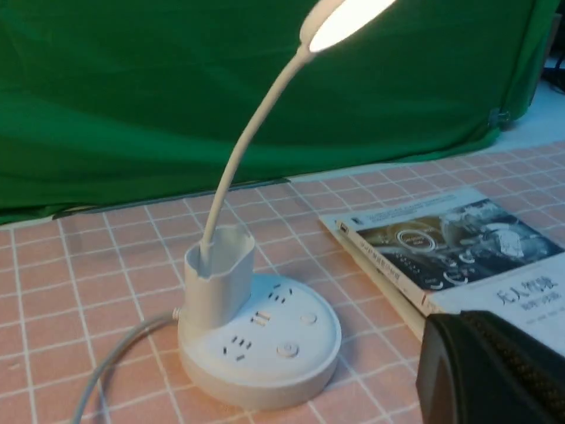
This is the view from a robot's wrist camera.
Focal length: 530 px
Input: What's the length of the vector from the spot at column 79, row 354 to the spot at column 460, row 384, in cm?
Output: 38.4 centimeters.
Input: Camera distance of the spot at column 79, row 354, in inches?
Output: 16.2 inches.
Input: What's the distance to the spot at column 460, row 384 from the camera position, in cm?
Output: 8.7 centimeters.
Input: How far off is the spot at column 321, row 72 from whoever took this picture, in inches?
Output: 24.7 inches.
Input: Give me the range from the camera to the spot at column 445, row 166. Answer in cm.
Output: 75.8 centimeters.
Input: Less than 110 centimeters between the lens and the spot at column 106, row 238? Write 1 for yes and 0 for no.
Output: 1
